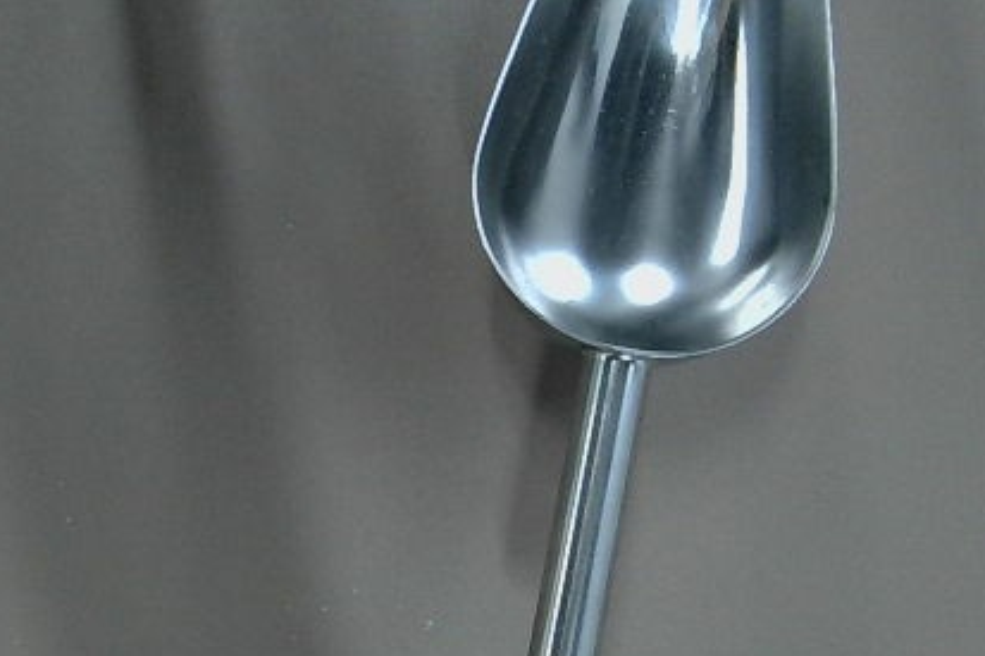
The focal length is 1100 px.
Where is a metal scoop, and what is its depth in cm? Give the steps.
Pixel: (657, 144)
Edge pixels: (513, 293), (800, 293)
Size in pixels = 800 - 513 = 287 px
Real size ≈ 7.5 cm
Distance = focal length × real size / size in pixels = 1100 × 7.5 / 287 = 28.7 cm
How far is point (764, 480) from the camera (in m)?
0.34
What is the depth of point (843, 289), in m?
0.33
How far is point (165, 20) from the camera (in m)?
0.34
